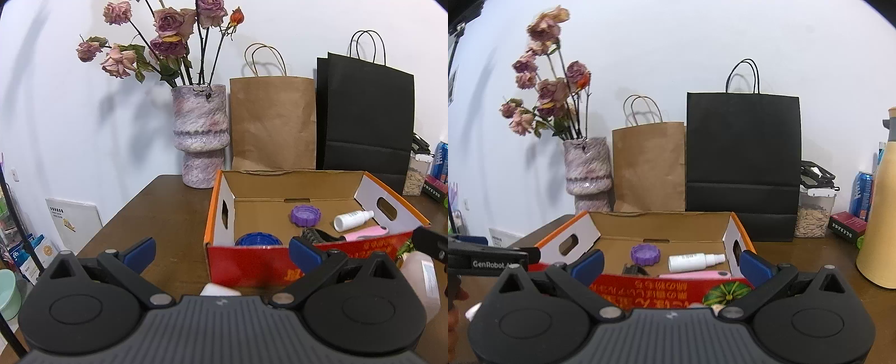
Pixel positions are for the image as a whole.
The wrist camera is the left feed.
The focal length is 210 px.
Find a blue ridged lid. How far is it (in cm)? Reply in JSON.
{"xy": [258, 240], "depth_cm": 28.8}
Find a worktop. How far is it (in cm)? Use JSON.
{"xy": [157, 224], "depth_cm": 36.8}
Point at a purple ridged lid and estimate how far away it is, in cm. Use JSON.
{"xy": [305, 215], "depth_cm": 33.6}
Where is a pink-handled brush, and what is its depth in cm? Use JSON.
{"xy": [361, 234], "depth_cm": 26.8}
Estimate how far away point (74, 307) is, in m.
0.044
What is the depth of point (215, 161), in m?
0.490
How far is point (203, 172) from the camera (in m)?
0.488
